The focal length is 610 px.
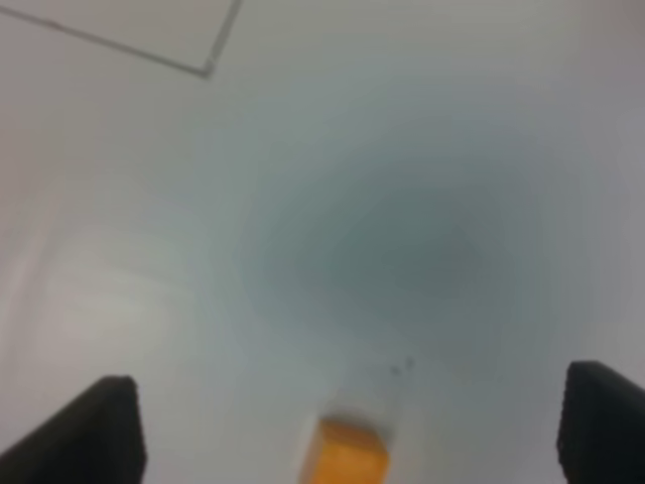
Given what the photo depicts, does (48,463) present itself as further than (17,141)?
No

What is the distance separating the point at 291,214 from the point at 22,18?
7.89 inches

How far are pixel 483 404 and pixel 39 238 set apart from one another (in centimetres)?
29.6

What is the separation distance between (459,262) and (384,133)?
0.097 metres

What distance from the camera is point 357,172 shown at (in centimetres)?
39.5

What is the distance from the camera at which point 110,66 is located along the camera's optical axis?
379 millimetres

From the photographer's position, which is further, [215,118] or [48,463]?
[215,118]

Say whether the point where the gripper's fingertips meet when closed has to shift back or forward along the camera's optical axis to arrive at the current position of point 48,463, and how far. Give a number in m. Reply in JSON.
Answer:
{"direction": "back", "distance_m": 0.034}

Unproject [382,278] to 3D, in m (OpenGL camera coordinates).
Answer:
(0.037, -0.023, -0.396)

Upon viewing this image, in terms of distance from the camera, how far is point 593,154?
0.415m

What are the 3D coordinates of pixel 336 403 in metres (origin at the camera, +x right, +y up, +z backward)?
(0.007, -0.102, -0.390)

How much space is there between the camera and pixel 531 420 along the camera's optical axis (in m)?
0.406

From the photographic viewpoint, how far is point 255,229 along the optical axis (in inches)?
15.19

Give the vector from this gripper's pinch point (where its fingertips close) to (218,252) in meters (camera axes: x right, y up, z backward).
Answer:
(-0.069, 0.024, -0.262)

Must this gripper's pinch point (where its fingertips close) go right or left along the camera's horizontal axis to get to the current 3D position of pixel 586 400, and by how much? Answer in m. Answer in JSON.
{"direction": "right", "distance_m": 0.043}

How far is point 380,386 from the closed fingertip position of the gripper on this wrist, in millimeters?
283

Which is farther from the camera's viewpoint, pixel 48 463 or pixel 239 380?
pixel 239 380

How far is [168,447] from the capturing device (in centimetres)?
37.6

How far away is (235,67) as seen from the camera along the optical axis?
388 mm

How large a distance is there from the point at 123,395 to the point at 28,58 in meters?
0.331

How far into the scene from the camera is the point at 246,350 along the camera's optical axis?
383mm

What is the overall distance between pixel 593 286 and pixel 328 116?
0.209 meters

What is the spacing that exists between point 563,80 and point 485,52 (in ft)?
0.186

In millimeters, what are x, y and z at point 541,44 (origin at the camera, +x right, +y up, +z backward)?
(145, 132, -413)

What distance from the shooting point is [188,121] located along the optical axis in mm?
383
